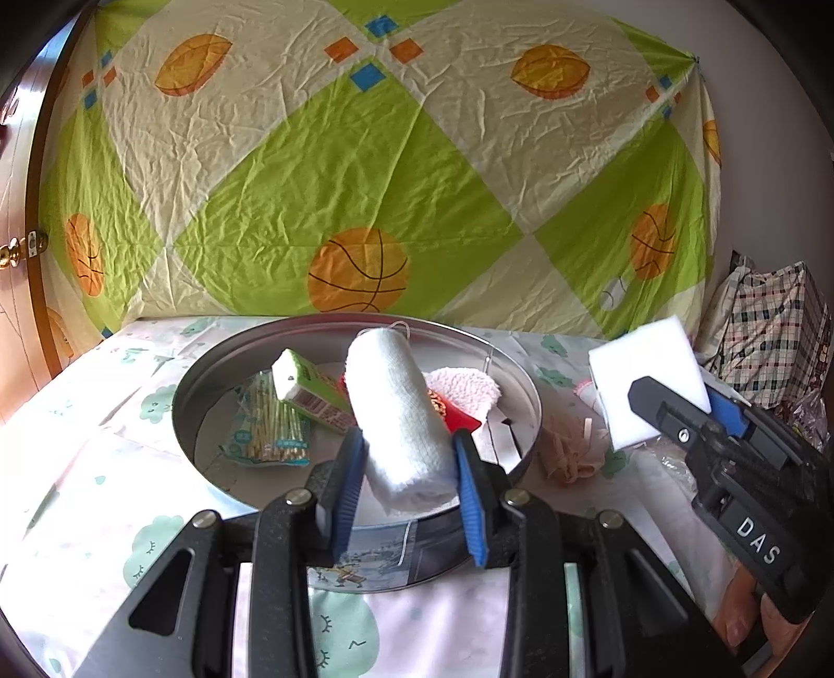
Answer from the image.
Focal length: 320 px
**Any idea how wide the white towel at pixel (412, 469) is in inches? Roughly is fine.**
1 inch

